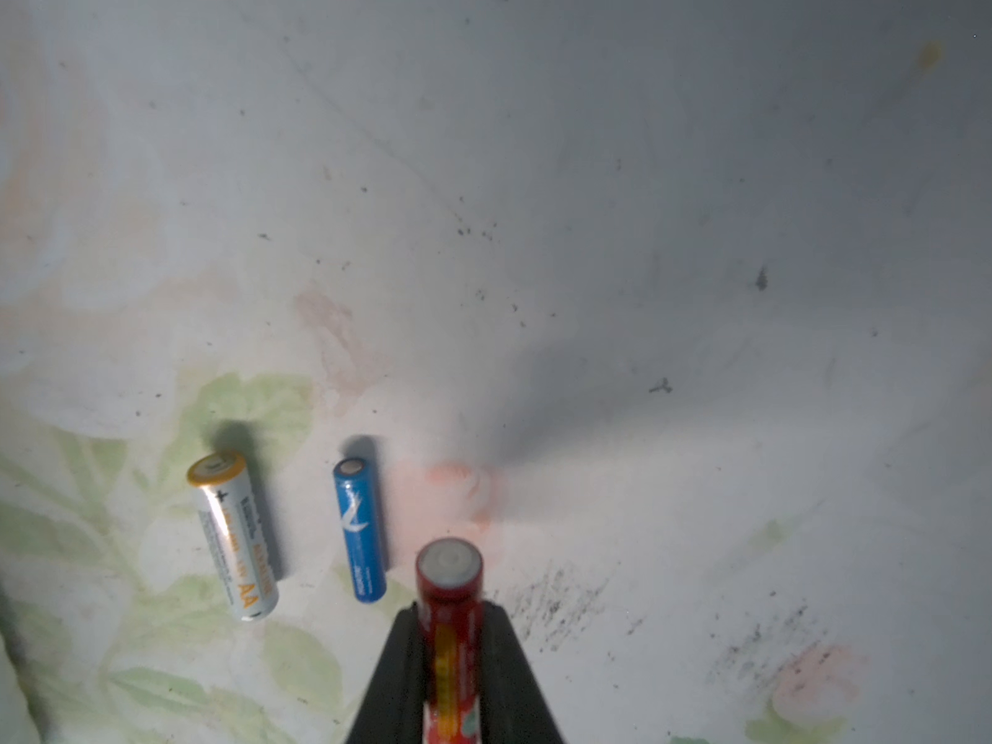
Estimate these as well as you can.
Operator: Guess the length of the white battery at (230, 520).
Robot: 2.0 inches.
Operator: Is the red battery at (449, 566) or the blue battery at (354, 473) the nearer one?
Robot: The red battery.
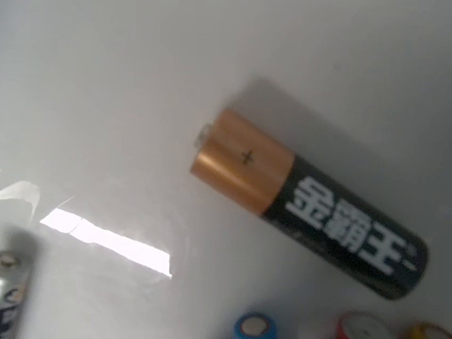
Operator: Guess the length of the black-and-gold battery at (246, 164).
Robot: 2.0 inches.
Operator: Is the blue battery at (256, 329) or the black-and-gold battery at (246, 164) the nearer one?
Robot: The black-and-gold battery.
